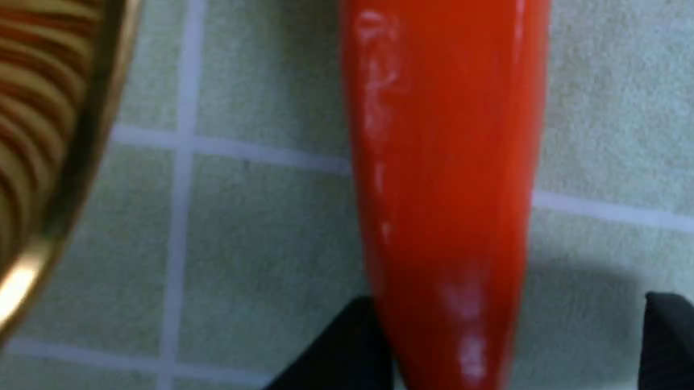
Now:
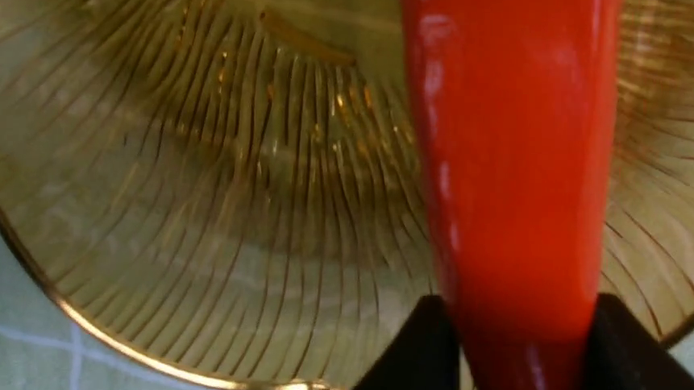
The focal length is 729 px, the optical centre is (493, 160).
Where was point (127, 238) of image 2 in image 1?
out of view
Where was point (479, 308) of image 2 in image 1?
moved
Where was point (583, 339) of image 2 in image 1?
on the gripper
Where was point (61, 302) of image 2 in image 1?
out of view
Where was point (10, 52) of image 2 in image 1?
out of view
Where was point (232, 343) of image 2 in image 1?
out of view
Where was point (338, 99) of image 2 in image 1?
out of view
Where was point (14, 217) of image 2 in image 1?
out of view
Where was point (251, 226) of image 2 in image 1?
out of view
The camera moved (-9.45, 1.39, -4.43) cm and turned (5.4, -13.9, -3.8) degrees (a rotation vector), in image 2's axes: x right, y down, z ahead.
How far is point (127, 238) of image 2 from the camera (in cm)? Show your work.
Same point in image 1: out of view, so can't triangulate
Depth ≈ 17.8 cm
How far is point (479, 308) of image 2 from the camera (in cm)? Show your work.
Same point in image 1: it moved, so can't triangulate
Depth ≈ 10.0 cm
